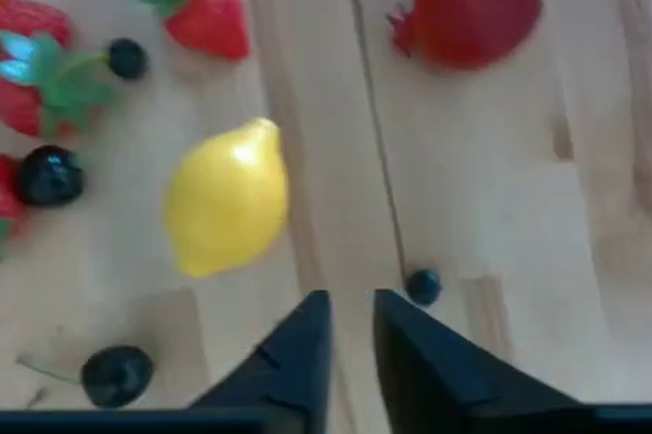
the yellow lemon at 224,195 distance along gripper axis ... 59 millimetres.
the red round fruit at 463,13 along-axis offset from the jaw tips ... 91 millimetres.
the yellow lemon at 224,195 left or right of hand ... Left.
